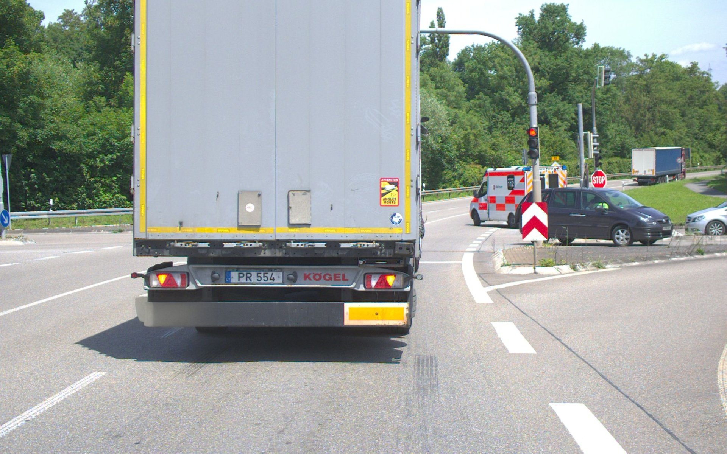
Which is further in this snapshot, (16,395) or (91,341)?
(91,341)

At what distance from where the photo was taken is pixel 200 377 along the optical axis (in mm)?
11057

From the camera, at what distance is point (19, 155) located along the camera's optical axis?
51.8m

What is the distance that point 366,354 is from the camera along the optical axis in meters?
11.8

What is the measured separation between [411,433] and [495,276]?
52.8 feet

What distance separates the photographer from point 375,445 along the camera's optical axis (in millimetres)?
8028

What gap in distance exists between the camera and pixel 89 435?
839cm

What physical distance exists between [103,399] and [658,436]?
404 centimetres

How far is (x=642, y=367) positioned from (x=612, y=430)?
3.34 m

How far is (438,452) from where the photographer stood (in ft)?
25.6

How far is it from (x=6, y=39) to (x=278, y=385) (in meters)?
56.2

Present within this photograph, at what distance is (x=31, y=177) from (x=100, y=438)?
186ft

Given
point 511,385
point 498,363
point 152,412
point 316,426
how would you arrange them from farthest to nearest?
point 498,363, point 511,385, point 152,412, point 316,426

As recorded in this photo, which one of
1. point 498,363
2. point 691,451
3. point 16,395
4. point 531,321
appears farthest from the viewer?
point 531,321

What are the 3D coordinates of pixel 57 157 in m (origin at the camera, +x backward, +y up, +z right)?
(-63.97, 3.20, -14.96)

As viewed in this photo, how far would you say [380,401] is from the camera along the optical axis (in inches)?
380

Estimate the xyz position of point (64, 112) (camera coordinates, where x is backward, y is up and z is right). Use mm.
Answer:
(-64277, 5424, -14705)

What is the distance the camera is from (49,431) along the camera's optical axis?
27.3 ft

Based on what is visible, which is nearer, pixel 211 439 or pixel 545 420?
pixel 211 439

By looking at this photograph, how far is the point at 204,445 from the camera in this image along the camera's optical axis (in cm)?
792

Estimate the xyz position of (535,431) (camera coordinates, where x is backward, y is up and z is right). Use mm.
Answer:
(-8445, -1356, 1134)

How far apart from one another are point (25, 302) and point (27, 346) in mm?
5835

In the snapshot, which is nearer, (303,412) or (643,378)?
(303,412)
